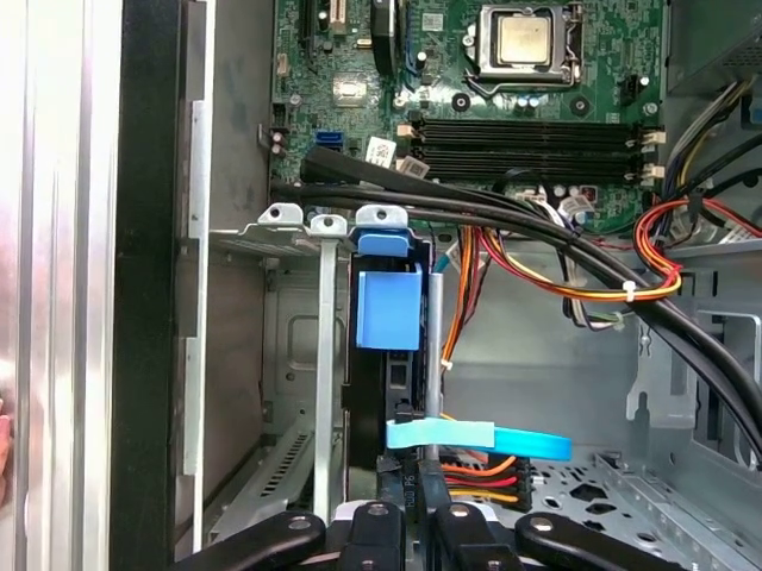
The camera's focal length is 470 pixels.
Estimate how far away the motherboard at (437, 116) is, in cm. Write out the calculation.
True span ≈ 24.3 cm
Endpoints: (273, 116), (659, 116)
Apparent span = 659 − 273 = 386 px
Depth = focal length × true span ÷ apparent span = 470 × 24.3 ÷ 386 = 29.6 cm
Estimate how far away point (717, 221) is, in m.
0.274
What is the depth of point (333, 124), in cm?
30.0
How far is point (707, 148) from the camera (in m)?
0.296
